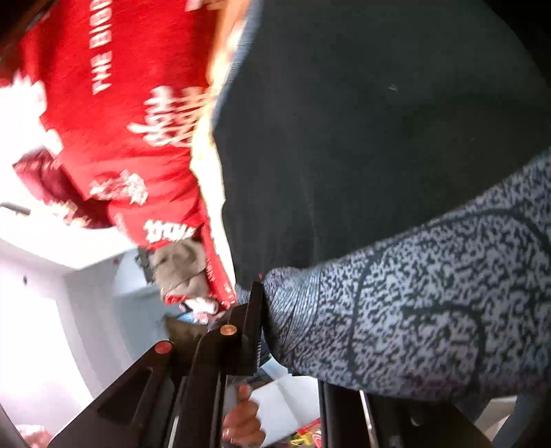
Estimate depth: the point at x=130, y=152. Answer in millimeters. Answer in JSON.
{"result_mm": 441}
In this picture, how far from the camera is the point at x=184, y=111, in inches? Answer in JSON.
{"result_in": 14}
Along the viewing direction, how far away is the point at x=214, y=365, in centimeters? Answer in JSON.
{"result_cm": 6}
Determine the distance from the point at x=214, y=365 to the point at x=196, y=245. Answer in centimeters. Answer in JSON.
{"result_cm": 120}
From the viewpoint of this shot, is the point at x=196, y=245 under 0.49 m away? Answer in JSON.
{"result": false}
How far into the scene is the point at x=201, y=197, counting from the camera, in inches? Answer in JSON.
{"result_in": 29}
